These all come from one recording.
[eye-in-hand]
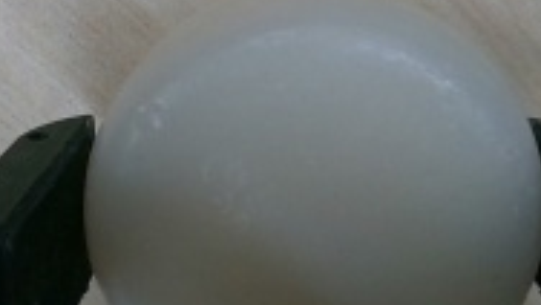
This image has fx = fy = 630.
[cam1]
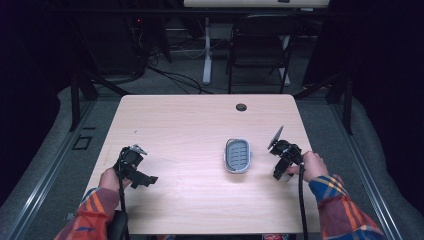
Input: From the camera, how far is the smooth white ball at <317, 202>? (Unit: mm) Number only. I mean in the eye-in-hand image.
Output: 79
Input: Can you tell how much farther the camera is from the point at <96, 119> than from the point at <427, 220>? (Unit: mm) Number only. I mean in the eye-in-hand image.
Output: 36
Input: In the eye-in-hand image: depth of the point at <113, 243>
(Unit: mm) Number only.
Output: 84
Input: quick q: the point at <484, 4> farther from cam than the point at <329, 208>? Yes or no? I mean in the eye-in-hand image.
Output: Yes.
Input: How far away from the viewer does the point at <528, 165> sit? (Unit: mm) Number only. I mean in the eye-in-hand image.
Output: 82
